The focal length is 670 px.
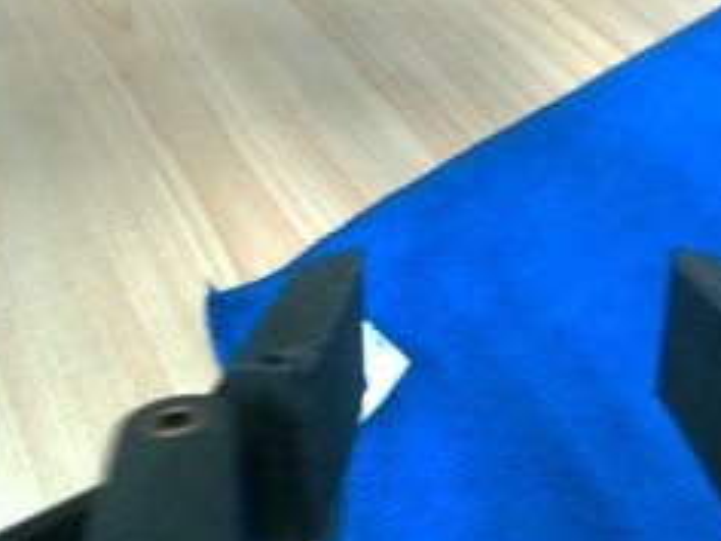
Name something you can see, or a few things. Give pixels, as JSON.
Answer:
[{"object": "small white label", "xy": [380, 365]}]

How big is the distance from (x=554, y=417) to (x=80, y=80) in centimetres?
19.6

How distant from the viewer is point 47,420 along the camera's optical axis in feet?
0.59

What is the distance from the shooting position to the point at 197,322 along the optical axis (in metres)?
0.19

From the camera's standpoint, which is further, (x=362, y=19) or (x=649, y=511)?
(x=362, y=19)

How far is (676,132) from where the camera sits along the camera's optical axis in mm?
187

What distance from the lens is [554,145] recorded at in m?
0.19

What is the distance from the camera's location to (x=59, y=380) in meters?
0.18

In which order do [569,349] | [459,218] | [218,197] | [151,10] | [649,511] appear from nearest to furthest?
[649,511] → [569,349] → [459,218] → [218,197] → [151,10]

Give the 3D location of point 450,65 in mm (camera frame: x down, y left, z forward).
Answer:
(-69, -31, 219)

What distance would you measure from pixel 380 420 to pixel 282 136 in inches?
3.92

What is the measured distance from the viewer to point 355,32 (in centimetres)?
23.5

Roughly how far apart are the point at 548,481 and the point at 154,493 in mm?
109

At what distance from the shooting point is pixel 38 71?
25.0 cm

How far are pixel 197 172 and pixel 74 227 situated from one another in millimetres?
38

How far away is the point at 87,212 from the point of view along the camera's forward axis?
21.3cm

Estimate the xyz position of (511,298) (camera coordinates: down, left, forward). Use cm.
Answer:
(0.7, -4.0, 17.1)

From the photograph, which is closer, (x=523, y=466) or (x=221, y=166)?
(x=523, y=466)
